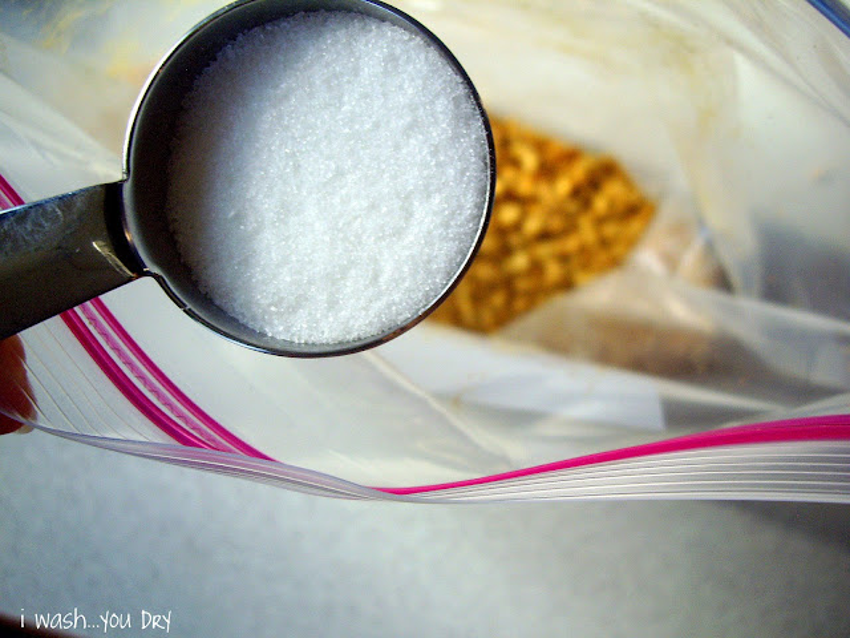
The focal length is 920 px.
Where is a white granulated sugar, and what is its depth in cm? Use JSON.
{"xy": [326, 177], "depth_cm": 14.8}
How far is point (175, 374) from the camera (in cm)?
15.8
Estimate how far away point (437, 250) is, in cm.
14.7
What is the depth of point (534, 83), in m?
0.218
